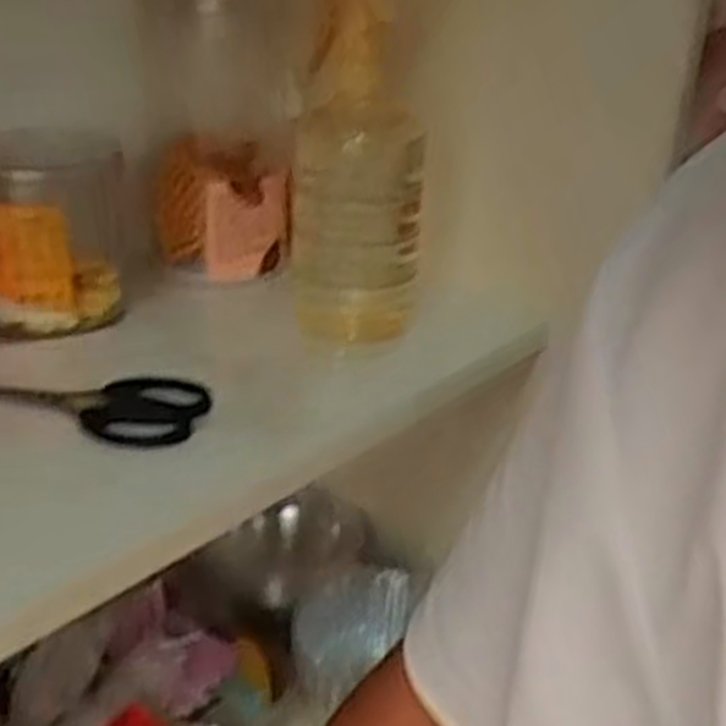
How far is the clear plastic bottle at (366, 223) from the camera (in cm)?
53.3
